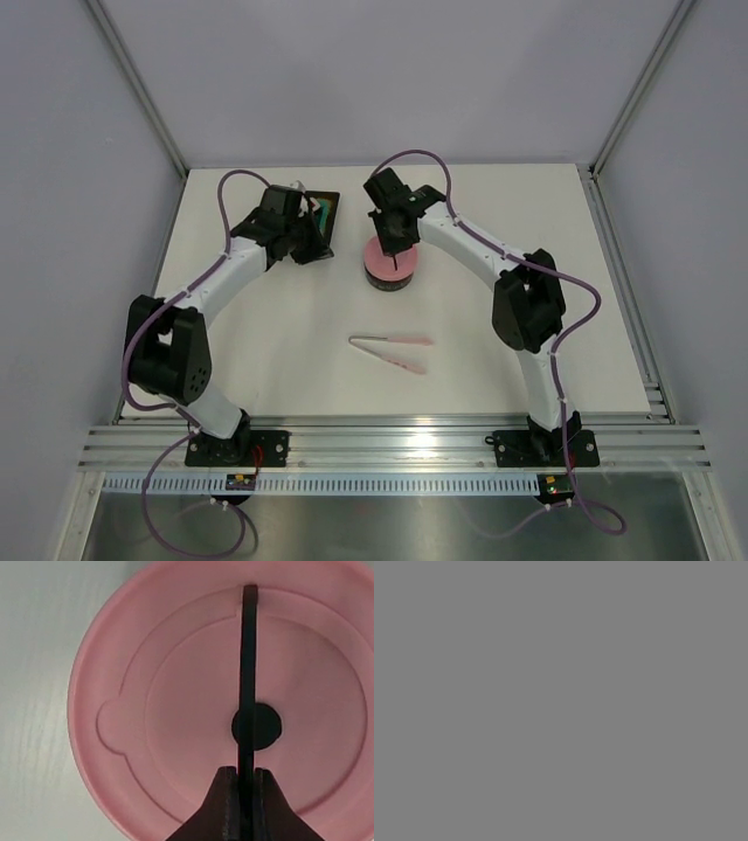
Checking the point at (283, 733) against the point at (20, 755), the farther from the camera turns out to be the point at (20, 755).
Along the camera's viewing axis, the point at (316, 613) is 14.7cm out.
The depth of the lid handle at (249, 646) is 14.6cm.
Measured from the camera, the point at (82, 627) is 24.5cm away.
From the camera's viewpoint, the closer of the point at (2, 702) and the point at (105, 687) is the point at (105, 687).
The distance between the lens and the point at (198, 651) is 15.7cm.
